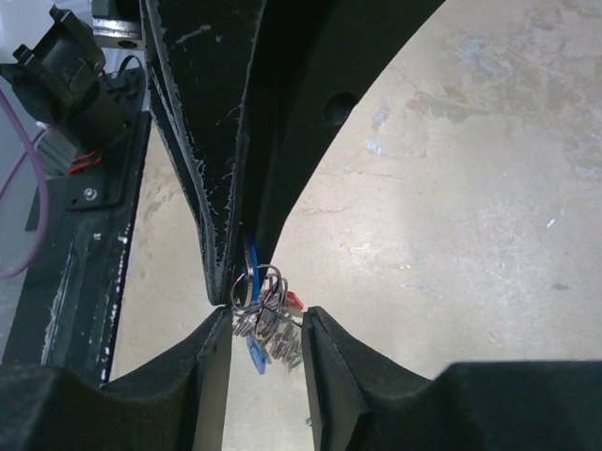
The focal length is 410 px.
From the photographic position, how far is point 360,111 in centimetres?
42.1

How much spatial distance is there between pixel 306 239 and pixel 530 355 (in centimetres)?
19.2

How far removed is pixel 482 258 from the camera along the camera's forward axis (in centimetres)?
33.4

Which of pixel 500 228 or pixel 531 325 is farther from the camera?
pixel 500 228

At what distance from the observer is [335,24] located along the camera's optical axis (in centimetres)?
7.8

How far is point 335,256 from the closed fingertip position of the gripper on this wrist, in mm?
214

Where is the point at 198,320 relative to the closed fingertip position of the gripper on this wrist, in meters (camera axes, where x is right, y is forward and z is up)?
(-0.080, 0.207, -0.056)

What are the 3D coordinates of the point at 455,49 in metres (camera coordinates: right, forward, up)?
(0.160, 0.435, 0.183)

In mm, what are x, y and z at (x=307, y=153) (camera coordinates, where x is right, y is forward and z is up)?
(1, 105, 18)

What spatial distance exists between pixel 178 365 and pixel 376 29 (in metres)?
0.079

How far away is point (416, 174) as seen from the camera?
0.378 meters

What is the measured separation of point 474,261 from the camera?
334 millimetres

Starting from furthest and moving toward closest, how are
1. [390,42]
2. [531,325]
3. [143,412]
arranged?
[531,325]
[390,42]
[143,412]

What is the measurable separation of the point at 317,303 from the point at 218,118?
270 mm

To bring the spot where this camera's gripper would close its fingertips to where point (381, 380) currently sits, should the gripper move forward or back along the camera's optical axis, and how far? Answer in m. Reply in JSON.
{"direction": "back", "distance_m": 0.070}

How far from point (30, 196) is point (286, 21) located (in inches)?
18.84

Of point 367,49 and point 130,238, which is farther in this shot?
point 130,238

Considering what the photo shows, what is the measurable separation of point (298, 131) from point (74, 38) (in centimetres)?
35.5

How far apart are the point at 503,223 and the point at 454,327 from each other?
9.8 centimetres

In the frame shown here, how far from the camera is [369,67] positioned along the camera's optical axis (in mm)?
88

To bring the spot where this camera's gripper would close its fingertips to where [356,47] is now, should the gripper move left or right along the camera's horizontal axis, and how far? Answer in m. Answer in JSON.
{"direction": "right", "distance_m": 0.022}

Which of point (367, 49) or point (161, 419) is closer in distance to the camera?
point (161, 419)

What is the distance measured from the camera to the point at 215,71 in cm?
8.0

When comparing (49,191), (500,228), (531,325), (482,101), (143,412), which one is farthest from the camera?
(49,191)

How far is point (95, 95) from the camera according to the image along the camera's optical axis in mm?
407

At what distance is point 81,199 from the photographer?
1.404 feet

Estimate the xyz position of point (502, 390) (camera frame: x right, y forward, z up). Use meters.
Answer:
(0.017, 0.034, -0.014)
